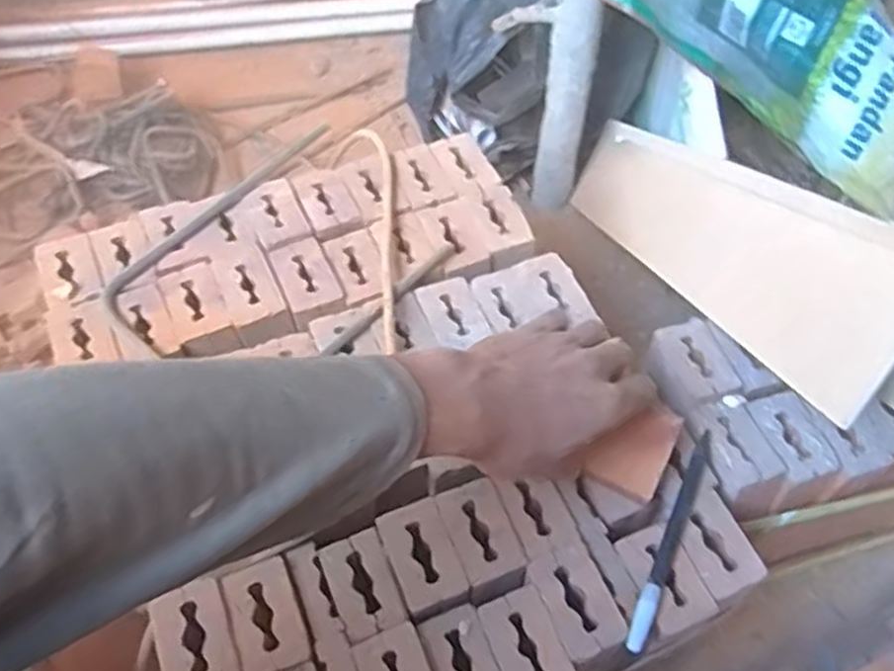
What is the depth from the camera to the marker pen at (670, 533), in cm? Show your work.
Edges: (707, 431), (632, 657)
Actual size parallel to the image plane ~ 14.4 cm
Size in pixels = sqrt((707 - 632)**2 + (657 - 431)**2) = 238 px
Focal length ~ 780 px
Depth = focal length * actual size / size in pixels = 780 * 14.4 / 238 = 47.2 cm
